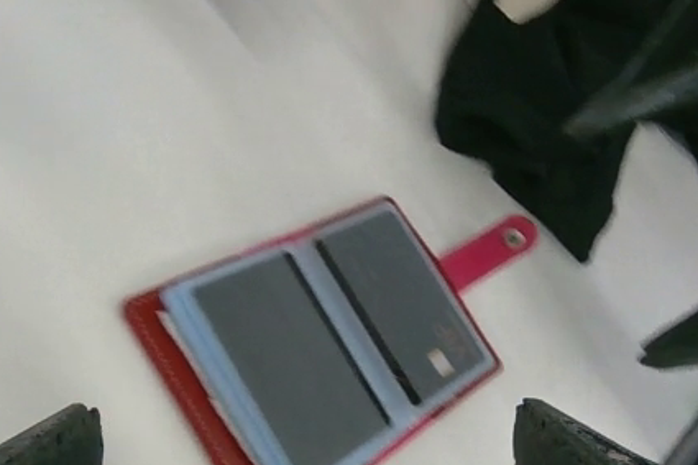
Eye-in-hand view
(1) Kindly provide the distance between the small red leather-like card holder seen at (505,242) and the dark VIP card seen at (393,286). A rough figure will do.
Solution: around 0.09m
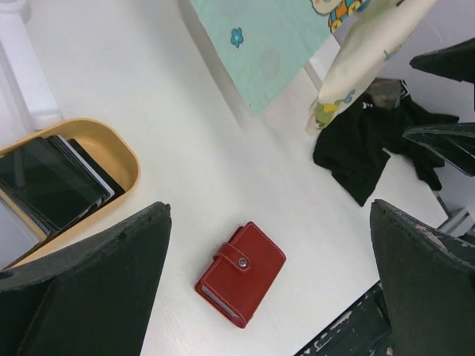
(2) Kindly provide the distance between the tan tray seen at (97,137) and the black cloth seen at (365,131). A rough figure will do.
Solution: around 0.46m
